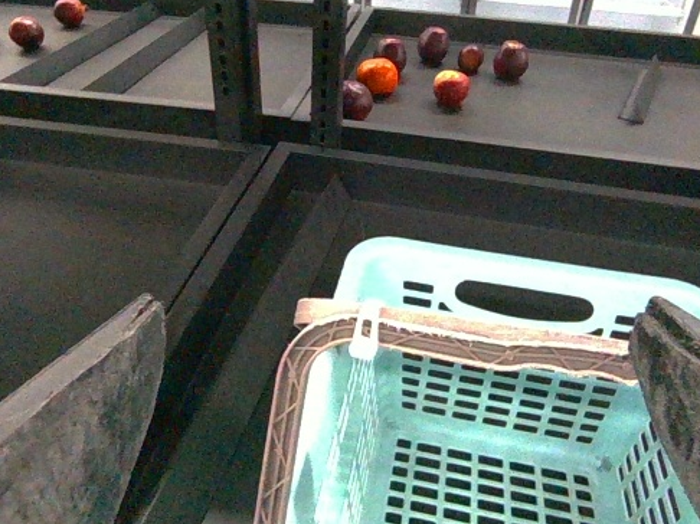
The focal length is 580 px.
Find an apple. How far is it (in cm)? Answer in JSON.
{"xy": [512, 61], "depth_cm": 133.3}
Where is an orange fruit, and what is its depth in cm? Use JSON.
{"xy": [378, 72], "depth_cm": 122.6}
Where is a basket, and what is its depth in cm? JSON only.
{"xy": [409, 435], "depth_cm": 54.5}
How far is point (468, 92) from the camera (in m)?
1.299
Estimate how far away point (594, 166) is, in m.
0.903
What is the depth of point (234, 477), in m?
0.508
